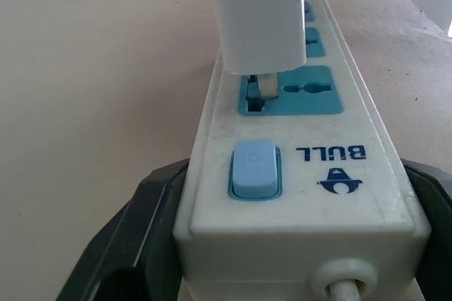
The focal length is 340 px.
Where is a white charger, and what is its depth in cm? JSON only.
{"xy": [256, 1], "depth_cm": 8.2}
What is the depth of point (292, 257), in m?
0.078
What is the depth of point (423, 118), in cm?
16.4
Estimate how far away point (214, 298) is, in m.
0.090
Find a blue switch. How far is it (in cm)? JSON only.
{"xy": [255, 170], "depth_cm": 8.3}
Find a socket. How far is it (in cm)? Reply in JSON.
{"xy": [290, 97], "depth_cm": 11.6}
